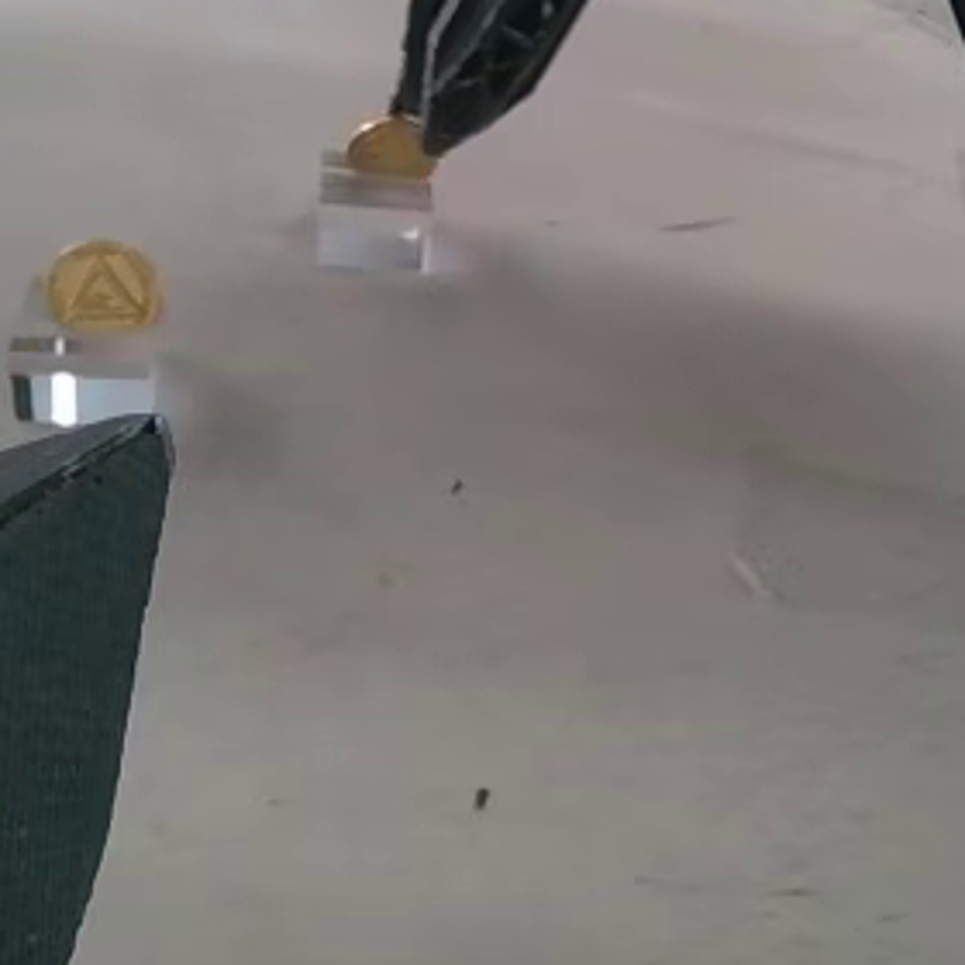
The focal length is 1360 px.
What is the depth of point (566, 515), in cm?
26.7
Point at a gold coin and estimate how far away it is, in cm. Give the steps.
Position in the image: (105, 291)
Edge pixels: (46, 292), (155, 280)
Size in the image = √((155 − 46)² + (292 − 280)²) = 110 px
True size ≈ 2.1 cm
Depth = focal length × true size ÷ size in the image = 1360 × 2.1 ÷ 110 = 26.0 cm
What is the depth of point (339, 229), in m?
0.326
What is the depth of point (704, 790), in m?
0.216
